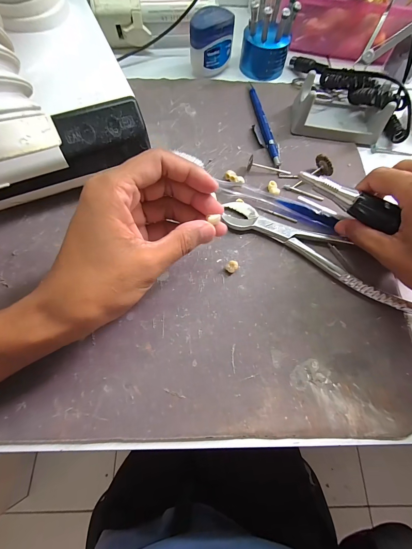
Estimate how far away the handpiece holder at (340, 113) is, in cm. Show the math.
Opposite edges: (294, 99), (382, 133)
Real span ≈ 10.6 cm
Apparent span = √((382 − 294)² + (133 − 99)²) = 94 px
Focal length ≈ 260 px
Distance from the camera = focal length × real span / apparent span = 260 × 10.6 / 94 = 29.3 cm
